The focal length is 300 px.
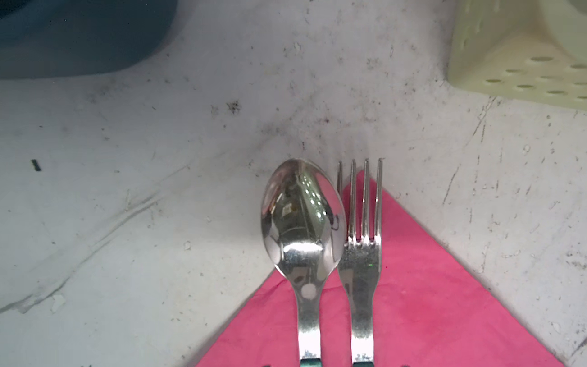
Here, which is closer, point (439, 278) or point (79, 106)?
point (439, 278)

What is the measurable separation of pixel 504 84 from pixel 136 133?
0.180 metres

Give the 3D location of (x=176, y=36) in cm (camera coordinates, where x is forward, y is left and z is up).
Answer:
(16.9, 5.6, 6.7)

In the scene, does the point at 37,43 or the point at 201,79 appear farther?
the point at 201,79

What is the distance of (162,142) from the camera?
0.171m

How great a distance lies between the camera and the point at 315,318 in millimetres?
154

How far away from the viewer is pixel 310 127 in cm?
16.2

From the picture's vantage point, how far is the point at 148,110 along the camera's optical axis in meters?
0.172

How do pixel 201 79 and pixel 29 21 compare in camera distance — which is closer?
pixel 29 21

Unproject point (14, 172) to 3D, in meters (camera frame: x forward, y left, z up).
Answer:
(0.181, 0.141, 0.004)

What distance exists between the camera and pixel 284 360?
0.526 feet

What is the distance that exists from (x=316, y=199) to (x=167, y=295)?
9.9 cm

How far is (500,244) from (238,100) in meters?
0.158

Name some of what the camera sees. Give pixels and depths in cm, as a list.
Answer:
- fork (364, 245): 15.4 cm
- spoon (301, 217): 13.9 cm

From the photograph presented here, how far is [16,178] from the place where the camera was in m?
0.181

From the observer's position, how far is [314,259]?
146 mm

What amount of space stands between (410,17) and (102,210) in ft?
0.606

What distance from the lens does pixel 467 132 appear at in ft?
0.499
